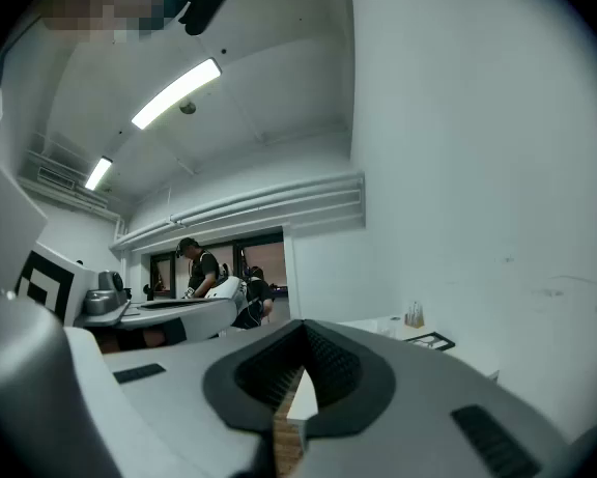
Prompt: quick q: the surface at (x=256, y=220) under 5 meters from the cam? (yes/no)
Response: Yes

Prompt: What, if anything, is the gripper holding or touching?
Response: The gripper appears to have a brown and white object between its dark jaws.

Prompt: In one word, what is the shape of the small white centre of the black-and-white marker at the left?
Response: Square

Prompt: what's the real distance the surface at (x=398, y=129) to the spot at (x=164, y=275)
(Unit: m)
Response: 3.74 meters

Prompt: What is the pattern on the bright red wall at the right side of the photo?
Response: The wall is white and mostly plain.

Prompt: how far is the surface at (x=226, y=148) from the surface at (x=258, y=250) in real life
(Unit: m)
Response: 1.73 meters

